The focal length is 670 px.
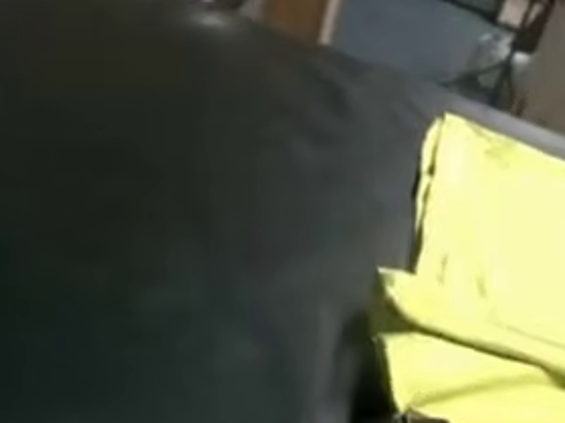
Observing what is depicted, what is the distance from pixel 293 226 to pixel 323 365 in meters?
0.098

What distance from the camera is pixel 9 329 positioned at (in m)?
0.234

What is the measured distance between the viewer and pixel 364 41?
3.859 m

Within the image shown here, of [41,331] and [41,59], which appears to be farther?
[41,59]

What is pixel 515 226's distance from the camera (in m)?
0.390

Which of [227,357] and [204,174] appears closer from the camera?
[227,357]

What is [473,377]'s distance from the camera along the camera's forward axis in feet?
0.862

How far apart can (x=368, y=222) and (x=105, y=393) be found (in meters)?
0.181

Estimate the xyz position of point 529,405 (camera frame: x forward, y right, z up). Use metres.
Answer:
(0.260, 0.103, -0.081)

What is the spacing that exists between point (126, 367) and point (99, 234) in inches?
3.12

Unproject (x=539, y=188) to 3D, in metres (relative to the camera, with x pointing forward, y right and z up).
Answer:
(0.451, 0.182, 0.017)

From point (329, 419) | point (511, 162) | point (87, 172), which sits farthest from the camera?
point (511, 162)

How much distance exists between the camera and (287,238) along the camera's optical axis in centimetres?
32.4

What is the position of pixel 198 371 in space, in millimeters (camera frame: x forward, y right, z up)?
(235, -29, -57)

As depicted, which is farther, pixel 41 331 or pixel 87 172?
pixel 87 172

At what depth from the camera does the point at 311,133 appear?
44.1 centimetres

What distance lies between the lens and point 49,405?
8.23 inches

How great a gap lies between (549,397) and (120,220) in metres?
0.202

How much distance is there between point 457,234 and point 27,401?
0.237 metres

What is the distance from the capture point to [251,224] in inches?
12.89

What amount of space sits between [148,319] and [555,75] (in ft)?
4.947

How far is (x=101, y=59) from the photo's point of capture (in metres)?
0.456

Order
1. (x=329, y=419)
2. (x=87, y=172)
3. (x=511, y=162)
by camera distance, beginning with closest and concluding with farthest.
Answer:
(x=329, y=419), (x=87, y=172), (x=511, y=162)
